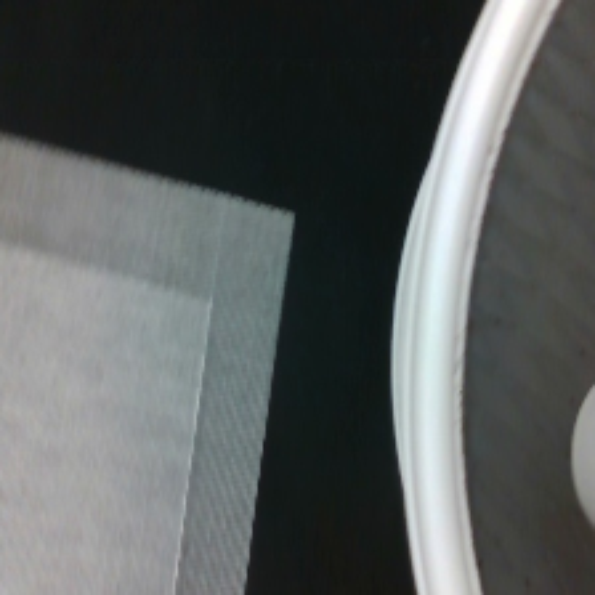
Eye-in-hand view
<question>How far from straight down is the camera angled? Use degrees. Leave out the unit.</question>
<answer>8</answer>
